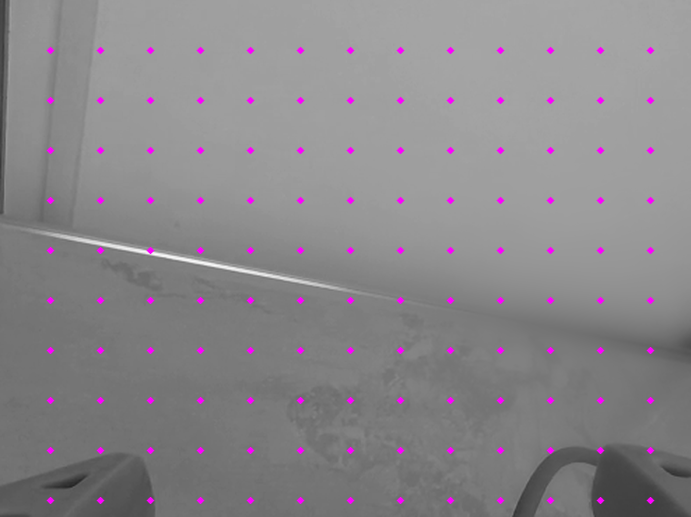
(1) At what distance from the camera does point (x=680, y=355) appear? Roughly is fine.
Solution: 30 in or so.
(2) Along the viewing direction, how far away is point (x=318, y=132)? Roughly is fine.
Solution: Around 22 in.
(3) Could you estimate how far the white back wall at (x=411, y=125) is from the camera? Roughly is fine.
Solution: Roughly 22 in from the viewpoint.
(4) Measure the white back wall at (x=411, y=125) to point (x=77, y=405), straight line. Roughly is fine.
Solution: ~16 in
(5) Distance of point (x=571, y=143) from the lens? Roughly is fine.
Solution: It's roughly 24 in from the lens.
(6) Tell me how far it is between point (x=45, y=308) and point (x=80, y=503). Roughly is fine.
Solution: 16 in or so.
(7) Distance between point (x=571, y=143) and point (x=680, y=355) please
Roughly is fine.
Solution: roughly 15 in
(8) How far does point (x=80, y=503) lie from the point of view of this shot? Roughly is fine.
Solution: It's roughly 3 in from the lens.
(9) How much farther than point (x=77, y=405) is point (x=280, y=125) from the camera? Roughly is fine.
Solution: by 7 in
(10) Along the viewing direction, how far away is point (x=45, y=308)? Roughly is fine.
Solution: I'd say 16 in.
